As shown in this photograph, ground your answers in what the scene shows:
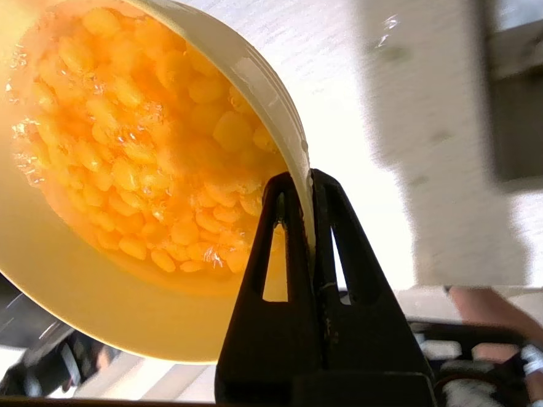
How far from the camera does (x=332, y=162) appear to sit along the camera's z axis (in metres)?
0.341

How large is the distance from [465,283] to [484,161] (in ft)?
0.392

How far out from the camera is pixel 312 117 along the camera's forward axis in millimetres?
329

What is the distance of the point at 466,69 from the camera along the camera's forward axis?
0.271m

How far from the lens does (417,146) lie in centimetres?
30.5

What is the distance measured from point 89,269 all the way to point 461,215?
0.282 m

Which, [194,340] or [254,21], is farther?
[254,21]

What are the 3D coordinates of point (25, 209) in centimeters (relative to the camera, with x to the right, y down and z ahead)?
(-10.6, 0.3, 17.0)

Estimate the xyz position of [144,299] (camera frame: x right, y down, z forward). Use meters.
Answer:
(-0.056, 0.042, 0.175)

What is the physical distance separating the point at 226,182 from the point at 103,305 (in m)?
0.082

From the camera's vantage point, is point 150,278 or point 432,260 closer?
point 150,278

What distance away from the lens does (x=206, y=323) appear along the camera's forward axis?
6.47 inches

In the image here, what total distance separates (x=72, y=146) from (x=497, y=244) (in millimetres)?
321

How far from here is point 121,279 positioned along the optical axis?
0.587 ft

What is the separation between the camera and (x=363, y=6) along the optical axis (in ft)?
0.883

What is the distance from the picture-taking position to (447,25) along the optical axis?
0.851 feet

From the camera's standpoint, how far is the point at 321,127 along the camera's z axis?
33.0cm

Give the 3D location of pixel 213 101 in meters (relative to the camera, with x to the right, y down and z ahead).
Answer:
(-0.019, -0.034, 0.130)

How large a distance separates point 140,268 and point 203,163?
66 mm

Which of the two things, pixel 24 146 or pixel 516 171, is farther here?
pixel 516 171

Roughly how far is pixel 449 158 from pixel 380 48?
0.098 meters
